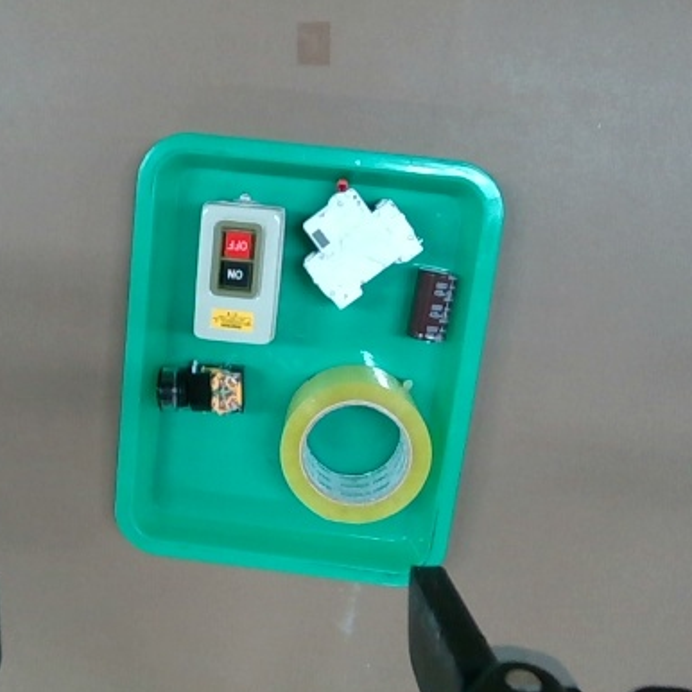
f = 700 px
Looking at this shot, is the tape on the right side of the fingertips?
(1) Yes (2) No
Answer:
(1) Yes
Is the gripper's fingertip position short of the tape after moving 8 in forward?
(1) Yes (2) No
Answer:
(1) Yes
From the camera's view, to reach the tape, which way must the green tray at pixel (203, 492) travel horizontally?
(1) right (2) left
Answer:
(1) right
